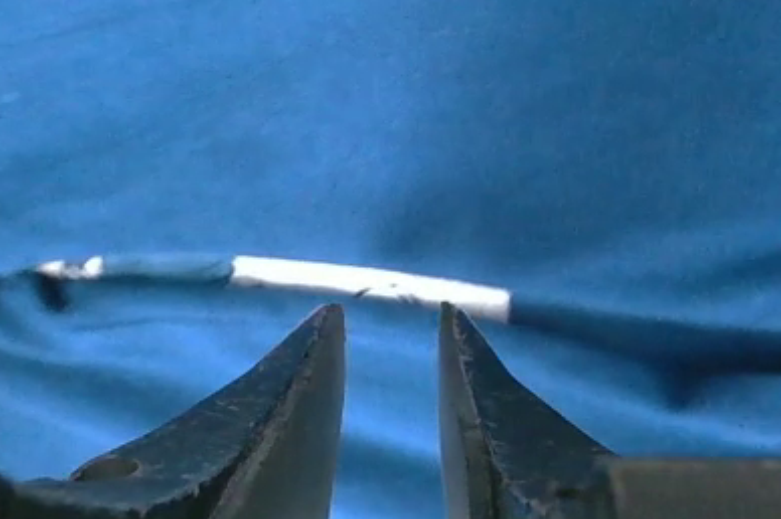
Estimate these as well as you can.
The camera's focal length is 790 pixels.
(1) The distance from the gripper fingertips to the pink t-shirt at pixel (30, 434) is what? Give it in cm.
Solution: not visible
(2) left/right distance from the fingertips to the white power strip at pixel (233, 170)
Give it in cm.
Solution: no white power strip in view
(3) Find a short white strip. Give the pixel, then the depth in cm.
Solution: (361, 284), 17.7 cm
